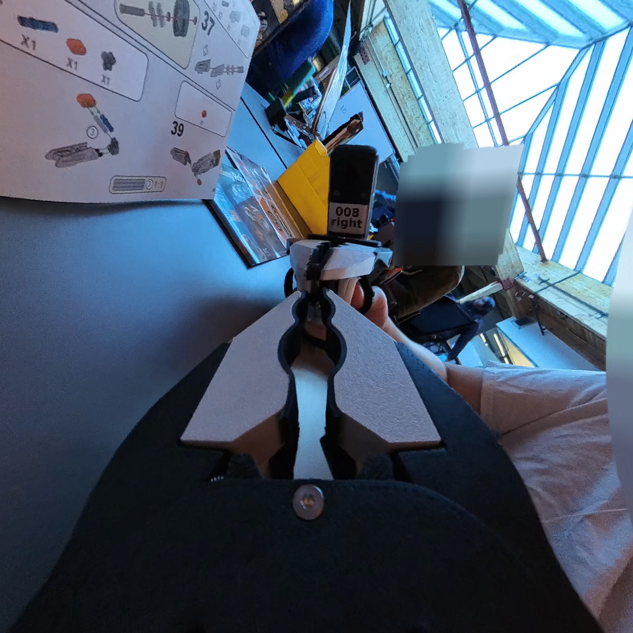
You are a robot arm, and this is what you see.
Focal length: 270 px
Q1. Is distance camera to the flat printed box located at x=246, y=212 smaller than 66 centimetres? Return a boolean.
A1. true

Q2. the yellow cardboard box located at x=305, y=185 further from lens than the grey desk located at x=103, y=325
Return a boolean.
A2. true

Q3. I want to know how far the pale sleeve located at x=548, y=462 is from the camera. Tell me briefly.
A3. Close to 31.4 centimetres.

Q4. Work out which of the white paper building booklet located at x=103, y=103 and pixel x=604, y=161 is closer to the camera. Answer in a sentence.
A4. The white paper building booklet located at x=103, y=103 sits closer.

